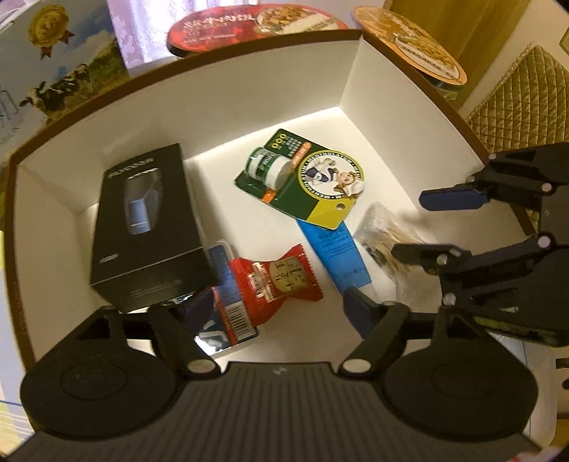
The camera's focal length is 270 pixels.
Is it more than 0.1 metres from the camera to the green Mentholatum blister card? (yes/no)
Yes.
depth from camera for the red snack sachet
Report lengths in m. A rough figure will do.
0.20 metres.
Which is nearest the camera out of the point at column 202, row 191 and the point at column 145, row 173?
The point at column 145, row 173.
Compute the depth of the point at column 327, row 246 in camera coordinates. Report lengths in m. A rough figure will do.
0.22 metres.
